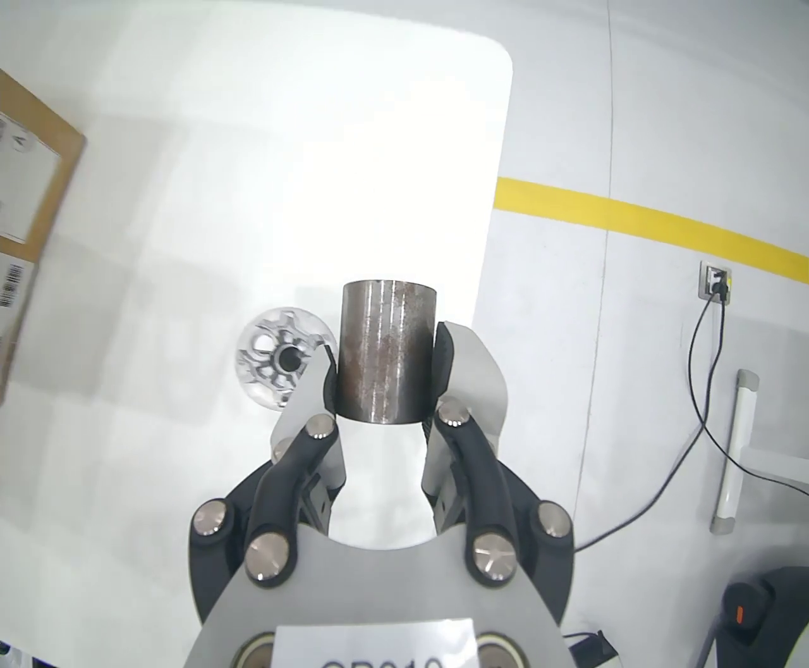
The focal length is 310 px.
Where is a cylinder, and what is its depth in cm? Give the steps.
Position in the image: (389, 319)
Edge pixels: (383, 423), (389, 280)
Apparent size = √((389 - 383)² + (423 - 280)²) = 143 px
Real size ≈ 4.9 cm
Distance = focal length × real size / apparent size = 310 × 4.9 / 143 = 10.6 cm
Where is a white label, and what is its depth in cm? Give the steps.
Position in the image: (447, 643)
Edge pixels: (273, 643), (476, 643)
Apparent size = 476 - 273 = 203 px
Real size ≈ 3.4 cm
Distance = focal length × real size / apparent size = 310 × 3.4 / 203 = 5.2 cm
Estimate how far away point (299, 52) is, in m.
0.232
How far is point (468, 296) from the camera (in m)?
0.226
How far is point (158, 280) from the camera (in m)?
0.225
